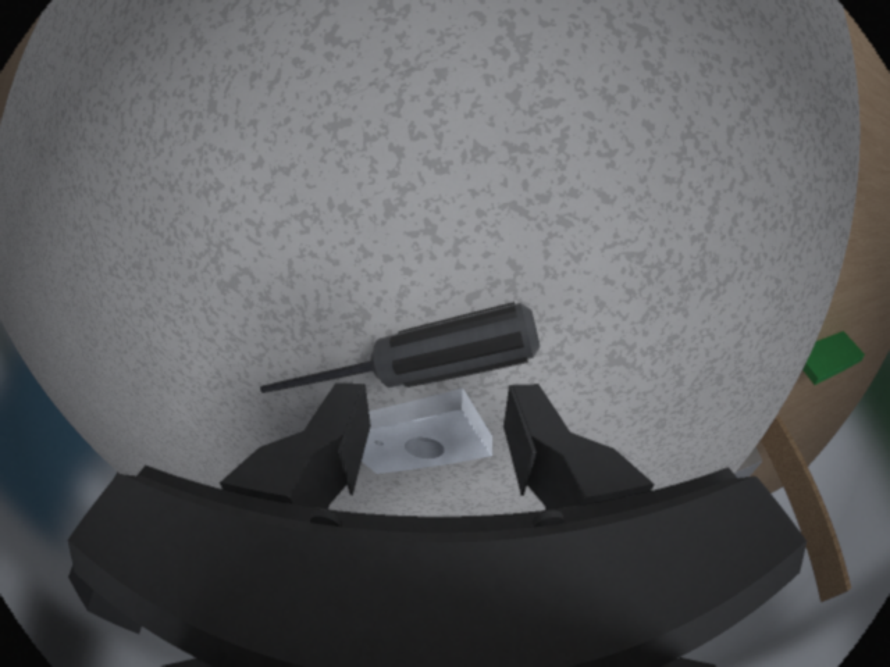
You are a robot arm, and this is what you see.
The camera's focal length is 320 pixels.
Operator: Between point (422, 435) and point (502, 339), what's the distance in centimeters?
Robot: 6.9 centimetres
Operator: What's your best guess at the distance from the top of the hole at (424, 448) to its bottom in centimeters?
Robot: 1.1 centimetres
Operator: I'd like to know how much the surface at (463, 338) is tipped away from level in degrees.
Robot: 53°
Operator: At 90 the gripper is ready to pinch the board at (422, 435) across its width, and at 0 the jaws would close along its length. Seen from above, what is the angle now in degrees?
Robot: 26°
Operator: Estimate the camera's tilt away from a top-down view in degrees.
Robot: 37°
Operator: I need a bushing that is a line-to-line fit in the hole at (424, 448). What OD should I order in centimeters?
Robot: 1.9 centimetres
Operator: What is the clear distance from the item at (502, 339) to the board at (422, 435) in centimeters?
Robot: 2.0 centimetres
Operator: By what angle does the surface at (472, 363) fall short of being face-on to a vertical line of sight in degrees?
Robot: 8°
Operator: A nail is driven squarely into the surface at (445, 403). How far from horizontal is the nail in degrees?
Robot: 0°
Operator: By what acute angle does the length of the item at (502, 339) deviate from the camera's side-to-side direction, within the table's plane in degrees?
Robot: 20°
